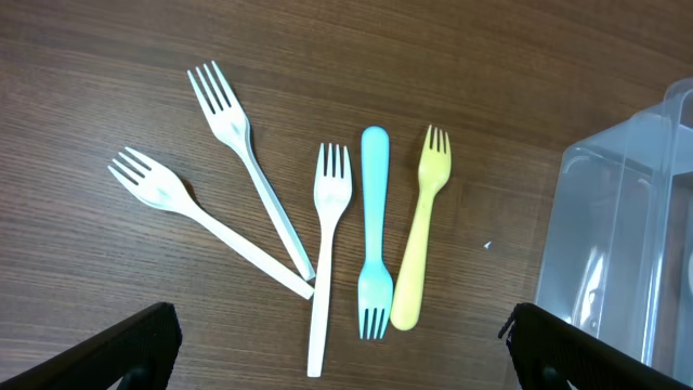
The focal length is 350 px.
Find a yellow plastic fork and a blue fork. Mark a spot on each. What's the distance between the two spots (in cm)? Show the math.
Yellow plastic fork: pixel (436, 156), depth: about 27.3 cm
Blue fork: pixel (374, 280), depth: about 25.1 cm
Difference in the image plane: about 10.3 cm
Depth difference = 27.3 - 25.1 = 2.2 cm
Total distance = sqrt(difference in the image plane^2 + depth difference^2) = sqrt(10.3^2 + 2.2^2) = 10.5 cm
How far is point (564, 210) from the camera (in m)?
0.295
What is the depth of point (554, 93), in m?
0.315
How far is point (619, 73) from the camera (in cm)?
33.1
